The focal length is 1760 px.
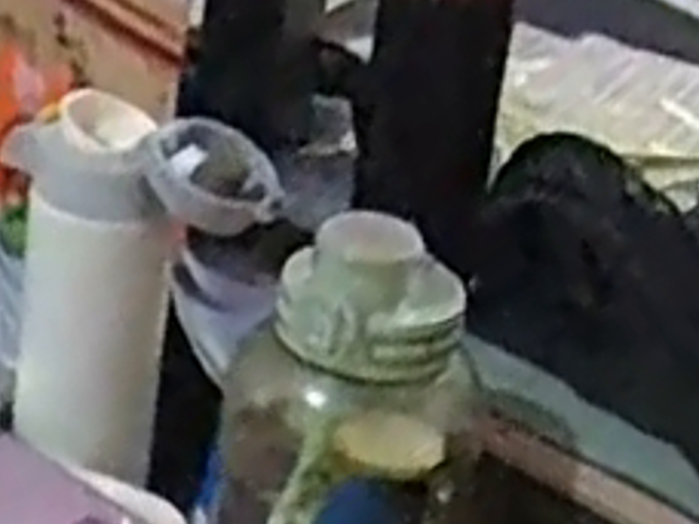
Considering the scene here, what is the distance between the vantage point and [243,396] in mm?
746

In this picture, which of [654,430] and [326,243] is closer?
[326,243]

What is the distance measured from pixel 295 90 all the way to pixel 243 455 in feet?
0.972

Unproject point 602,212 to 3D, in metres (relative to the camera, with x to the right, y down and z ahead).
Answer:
(0.118, -0.023, 0.829)

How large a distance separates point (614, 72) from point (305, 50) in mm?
307

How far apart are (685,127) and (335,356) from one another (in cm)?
56.6

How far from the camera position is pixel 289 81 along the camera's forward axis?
981 mm

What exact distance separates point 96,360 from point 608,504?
0.756ft

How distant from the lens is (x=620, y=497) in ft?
2.505

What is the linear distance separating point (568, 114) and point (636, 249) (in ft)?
1.035

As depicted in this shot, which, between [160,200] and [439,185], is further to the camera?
[439,185]

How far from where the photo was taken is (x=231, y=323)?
33.43 inches

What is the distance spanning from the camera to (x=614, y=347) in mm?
828

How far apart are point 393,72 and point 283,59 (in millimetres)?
132

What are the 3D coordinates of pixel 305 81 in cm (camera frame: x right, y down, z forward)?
(-2.5, -10.0, 97.9)

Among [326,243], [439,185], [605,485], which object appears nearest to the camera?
[326,243]

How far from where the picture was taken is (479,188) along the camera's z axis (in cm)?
85.6

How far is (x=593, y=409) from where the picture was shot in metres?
0.825

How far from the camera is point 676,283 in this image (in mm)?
816

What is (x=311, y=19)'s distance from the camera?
964 mm

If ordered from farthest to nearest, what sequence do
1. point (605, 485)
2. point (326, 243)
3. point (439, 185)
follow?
1. point (439, 185)
2. point (605, 485)
3. point (326, 243)

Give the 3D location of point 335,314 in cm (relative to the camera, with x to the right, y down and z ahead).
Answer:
(-0.5, 2.0, 66.4)
